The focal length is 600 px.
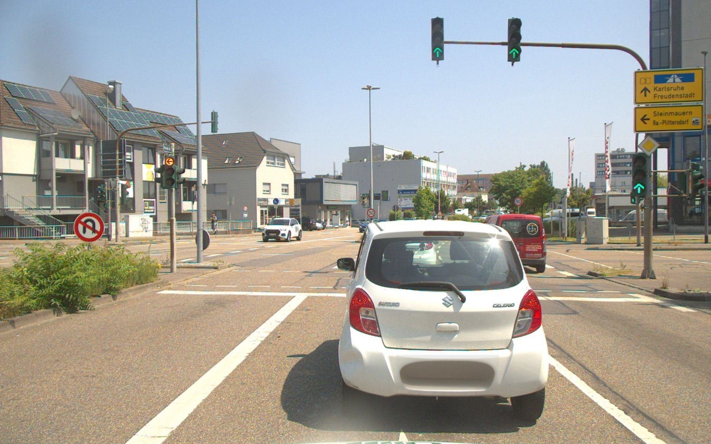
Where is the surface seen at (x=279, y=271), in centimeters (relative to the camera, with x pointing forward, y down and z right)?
(1810, 141, -227)

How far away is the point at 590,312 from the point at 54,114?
1926 inches

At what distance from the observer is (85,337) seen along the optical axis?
8.00 metres

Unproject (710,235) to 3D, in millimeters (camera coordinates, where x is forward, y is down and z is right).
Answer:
(39336, 823, 23308)

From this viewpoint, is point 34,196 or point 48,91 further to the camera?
point 48,91

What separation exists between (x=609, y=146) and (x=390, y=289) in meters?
36.2

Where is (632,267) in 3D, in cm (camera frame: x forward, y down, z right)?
(2020, 146, 933)

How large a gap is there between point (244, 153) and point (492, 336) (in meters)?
75.7

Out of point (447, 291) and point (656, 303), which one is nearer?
point (447, 291)

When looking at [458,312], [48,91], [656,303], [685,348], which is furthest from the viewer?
[48,91]

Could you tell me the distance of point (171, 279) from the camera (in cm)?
1522

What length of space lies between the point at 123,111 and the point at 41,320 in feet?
163

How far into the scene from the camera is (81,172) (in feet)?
159

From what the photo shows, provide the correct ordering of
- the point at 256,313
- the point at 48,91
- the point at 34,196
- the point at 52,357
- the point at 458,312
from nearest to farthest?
the point at 458,312 → the point at 52,357 → the point at 256,313 → the point at 34,196 → the point at 48,91

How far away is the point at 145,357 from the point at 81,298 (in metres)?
3.62

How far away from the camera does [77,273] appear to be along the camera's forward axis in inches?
405

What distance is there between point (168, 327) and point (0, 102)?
1781 inches

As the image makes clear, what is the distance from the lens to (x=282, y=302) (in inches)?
448

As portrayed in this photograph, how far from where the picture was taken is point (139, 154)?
174 ft

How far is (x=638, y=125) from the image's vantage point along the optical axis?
655 inches

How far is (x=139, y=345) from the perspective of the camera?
24.4 ft

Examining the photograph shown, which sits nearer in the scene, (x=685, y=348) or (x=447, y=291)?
(x=447, y=291)

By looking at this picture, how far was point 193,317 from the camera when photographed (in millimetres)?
9468
